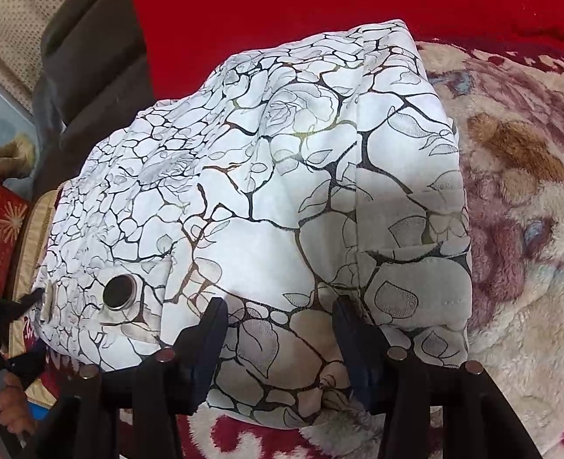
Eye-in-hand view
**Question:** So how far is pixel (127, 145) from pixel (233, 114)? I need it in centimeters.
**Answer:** 16.6 centimeters

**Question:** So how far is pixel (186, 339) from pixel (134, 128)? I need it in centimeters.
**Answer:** 31.6 centimeters

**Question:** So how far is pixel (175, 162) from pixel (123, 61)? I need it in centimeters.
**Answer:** 43.0 centimeters

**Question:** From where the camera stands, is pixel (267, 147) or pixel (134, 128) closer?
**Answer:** Pixel (267, 147)

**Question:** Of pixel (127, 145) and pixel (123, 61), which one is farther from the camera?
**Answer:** Pixel (123, 61)

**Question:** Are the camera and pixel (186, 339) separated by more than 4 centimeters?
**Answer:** Yes

